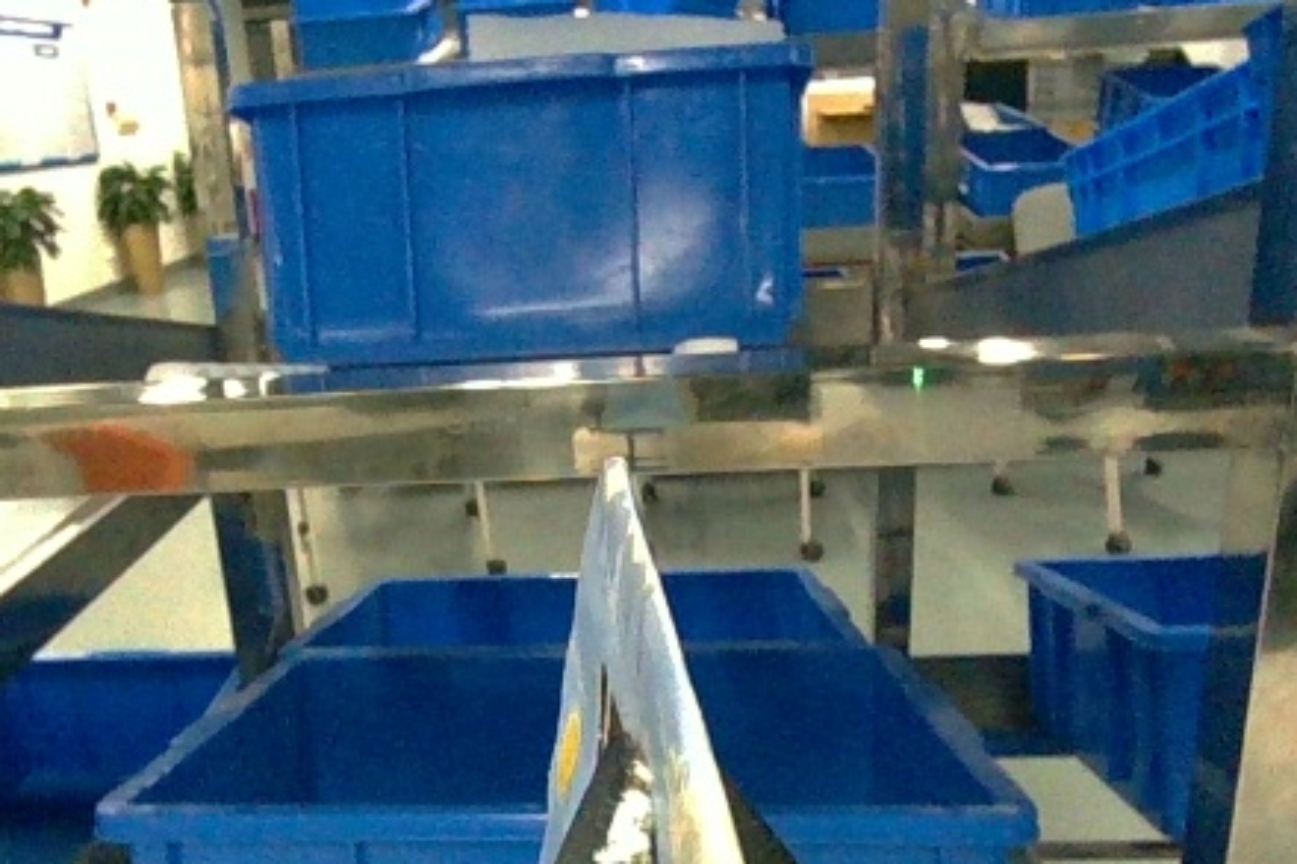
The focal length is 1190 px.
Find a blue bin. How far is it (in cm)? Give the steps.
Position in the image: (555, 204)
Edge pixels: (267, 223), (797, 193)
Size in pixels = √((797 − 267)² + (223 − 193)²) = 531 px
Actual size ≈ 32.2 cm
Depth = focal length × actual size / size in pixels = 1190 × 32.2 / 531 = 72.2 cm
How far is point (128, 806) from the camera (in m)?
0.619
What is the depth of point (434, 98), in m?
0.708
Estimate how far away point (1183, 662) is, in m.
0.908
